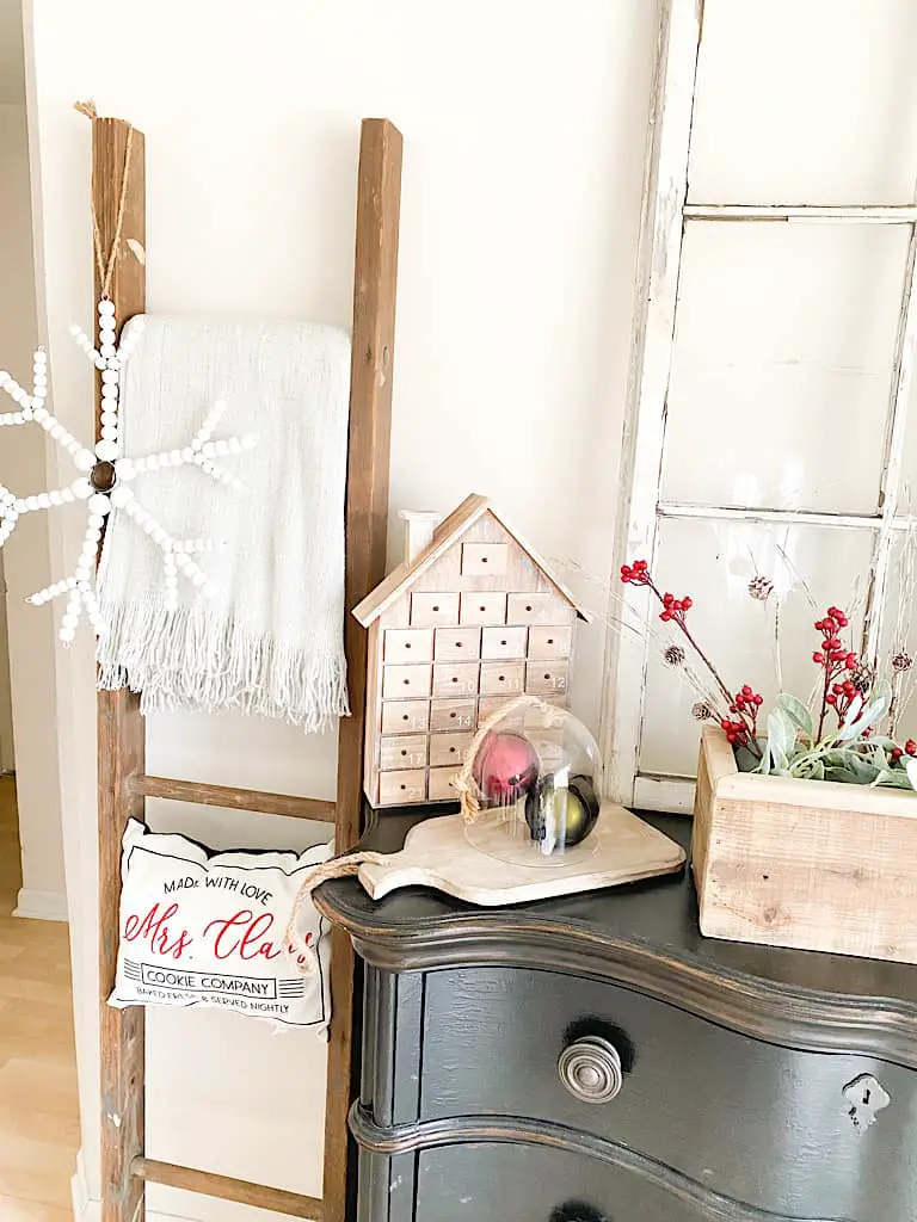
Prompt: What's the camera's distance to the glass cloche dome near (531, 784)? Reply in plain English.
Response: It's roughly 2.0 meters from the lens.

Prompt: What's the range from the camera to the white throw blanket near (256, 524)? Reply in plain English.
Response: I'd estimate 2.3 meters.

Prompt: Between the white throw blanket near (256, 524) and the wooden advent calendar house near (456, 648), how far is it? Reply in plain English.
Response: Just about 0.3 meters.

